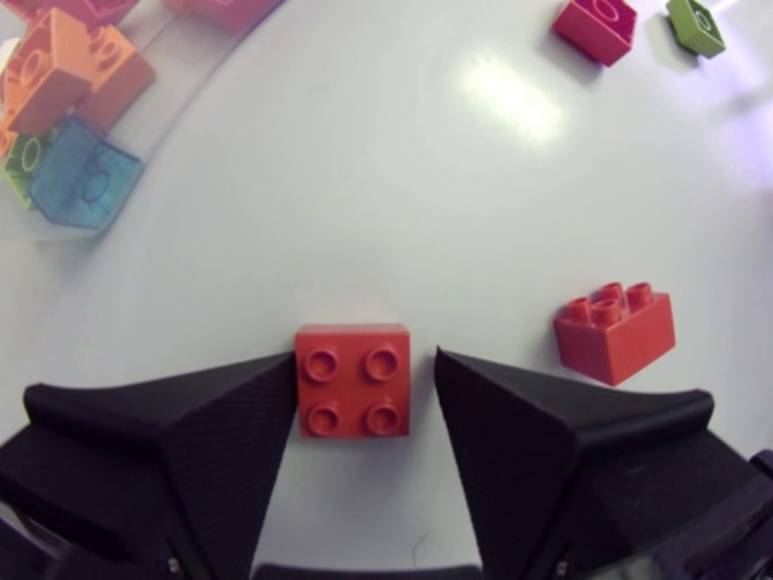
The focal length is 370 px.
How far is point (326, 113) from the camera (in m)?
0.118
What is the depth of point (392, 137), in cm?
11.9
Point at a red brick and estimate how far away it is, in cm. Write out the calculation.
Location: (353, 381)
Endpoints: (297, 381), (409, 381)
Span in the image = 409 − 297 = 112 px
Real span ≈ 3.0 cm
Distance = focal length × real span ÷ span in the image = 370 × 3.0 ÷ 112 = 9.9 cm
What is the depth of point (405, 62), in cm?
12.0
